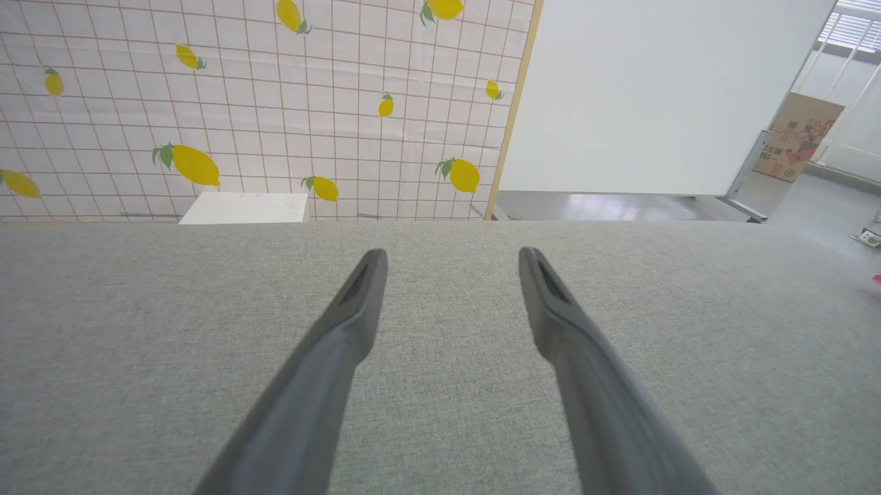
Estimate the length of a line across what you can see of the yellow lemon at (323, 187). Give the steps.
True size ≈ 8.1 cm
Endpoints: (307, 177), (337, 197)
Apparent size = √((337 − 307)² + (197 − 177)²) = 36 px
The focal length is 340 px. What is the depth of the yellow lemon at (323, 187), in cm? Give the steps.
Distance = focal length × true size ÷ apparent size = 340 × 8.1 ÷ 36 = 76.5 cm
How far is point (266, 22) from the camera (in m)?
0.592
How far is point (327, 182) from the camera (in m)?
0.786
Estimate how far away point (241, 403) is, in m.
0.153
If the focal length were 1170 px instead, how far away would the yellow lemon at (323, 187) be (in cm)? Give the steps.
Distance = focal length × true size ÷ apparent size = 1170 × 8.1 ÷ 36 = 263.2 cm
